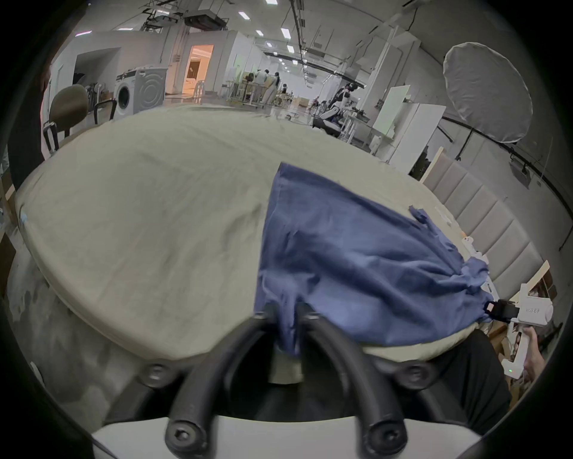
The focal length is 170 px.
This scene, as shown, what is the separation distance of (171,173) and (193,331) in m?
0.239

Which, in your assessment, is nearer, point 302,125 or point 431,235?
point 431,235

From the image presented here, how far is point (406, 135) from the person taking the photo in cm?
254.0

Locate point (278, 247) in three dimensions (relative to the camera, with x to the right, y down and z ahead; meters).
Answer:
(-0.008, 0.018, 0.174)

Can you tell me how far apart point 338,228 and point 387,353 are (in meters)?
0.168

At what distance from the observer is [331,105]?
10.682 ft

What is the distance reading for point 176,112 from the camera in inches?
21.10

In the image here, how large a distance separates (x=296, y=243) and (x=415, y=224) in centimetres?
36.3

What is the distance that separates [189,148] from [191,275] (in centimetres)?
29.8

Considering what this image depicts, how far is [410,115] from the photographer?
242.1cm

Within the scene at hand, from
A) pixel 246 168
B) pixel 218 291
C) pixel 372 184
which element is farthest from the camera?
pixel 372 184

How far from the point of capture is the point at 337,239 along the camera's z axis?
0.674ft

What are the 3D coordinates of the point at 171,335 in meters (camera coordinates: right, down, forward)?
(-0.087, 0.079, 0.092)

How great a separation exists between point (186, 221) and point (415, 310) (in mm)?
298

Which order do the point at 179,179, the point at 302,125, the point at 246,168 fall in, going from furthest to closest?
the point at 302,125, the point at 246,168, the point at 179,179

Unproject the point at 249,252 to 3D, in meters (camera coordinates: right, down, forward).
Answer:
(-0.038, 0.023, 0.170)

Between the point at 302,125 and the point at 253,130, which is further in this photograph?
the point at 302,125

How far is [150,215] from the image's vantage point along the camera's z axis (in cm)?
15.9

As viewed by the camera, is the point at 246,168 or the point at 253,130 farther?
the point at 253,130

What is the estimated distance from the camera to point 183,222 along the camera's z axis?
169mm

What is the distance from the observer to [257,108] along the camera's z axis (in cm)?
415.7

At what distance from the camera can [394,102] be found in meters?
2.755

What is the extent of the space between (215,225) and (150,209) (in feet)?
0.298
